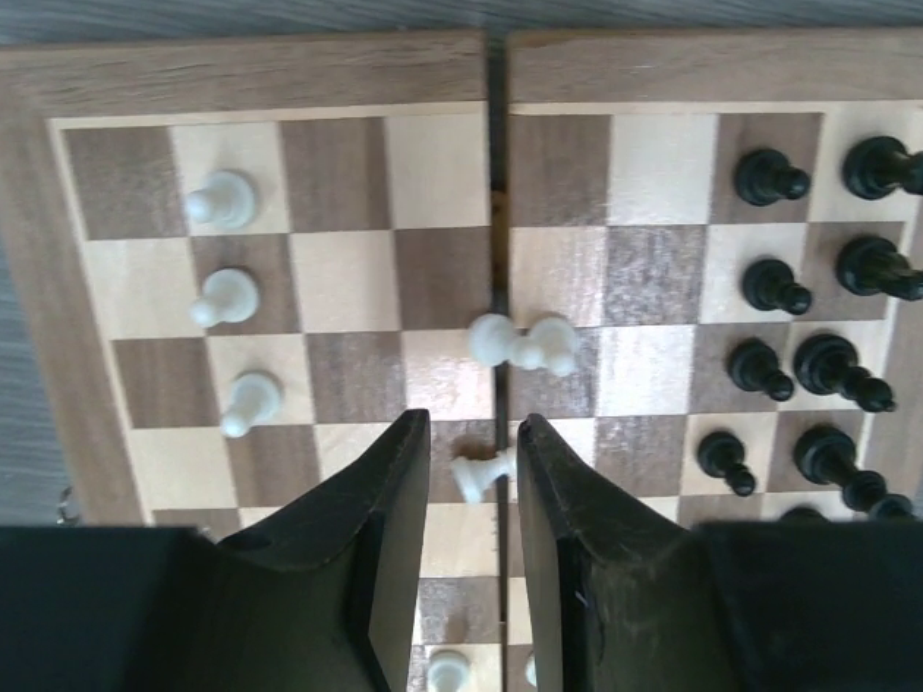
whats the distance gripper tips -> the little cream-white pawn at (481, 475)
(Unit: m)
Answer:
0.052 m
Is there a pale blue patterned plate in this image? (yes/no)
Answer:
no
